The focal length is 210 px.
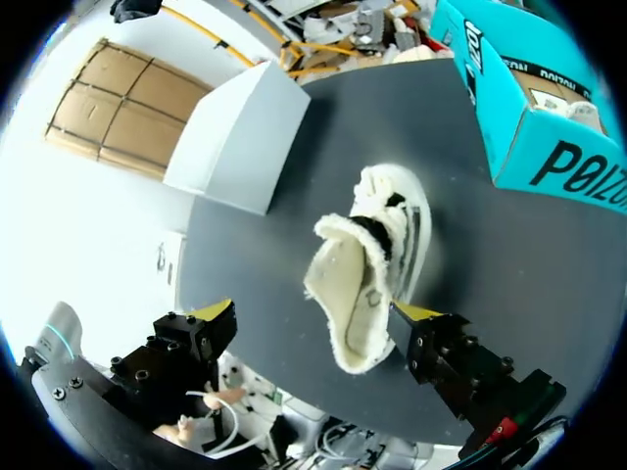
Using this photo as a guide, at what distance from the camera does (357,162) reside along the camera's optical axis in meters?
0.315

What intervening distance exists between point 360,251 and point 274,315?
223 millimetres

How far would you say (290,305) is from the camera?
0.334m

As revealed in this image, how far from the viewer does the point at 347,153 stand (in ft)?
1.079

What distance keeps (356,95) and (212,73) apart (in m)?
1.681

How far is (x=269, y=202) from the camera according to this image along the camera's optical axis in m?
0.408

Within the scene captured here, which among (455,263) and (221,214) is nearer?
(455,263)

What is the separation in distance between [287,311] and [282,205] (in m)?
0.194

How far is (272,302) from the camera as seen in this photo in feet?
1.170

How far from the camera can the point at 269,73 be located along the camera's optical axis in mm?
305

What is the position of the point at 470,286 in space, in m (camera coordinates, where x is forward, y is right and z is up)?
(0.191, 0.190, -0.065)

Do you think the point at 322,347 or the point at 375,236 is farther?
the point at 322,347

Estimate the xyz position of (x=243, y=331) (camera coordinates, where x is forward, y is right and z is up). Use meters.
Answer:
(0.389, -0.148, -0.210)

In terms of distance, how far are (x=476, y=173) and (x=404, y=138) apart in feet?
0.405

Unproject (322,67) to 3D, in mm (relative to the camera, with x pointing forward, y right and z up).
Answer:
(1500, 91, 1559)

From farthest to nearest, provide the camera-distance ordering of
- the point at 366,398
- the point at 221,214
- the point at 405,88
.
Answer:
1. the point at 221,214
2. the point at 405,88
3. the point at 366,398

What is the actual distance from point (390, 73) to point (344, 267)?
1.261 ft

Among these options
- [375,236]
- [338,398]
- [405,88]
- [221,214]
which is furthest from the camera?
[221,214]

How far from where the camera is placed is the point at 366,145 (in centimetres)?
30.9

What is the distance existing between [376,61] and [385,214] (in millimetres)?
1733

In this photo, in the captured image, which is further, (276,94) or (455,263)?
(276,94)

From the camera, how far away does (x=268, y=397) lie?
1.167 metres

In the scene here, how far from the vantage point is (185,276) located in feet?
1.949
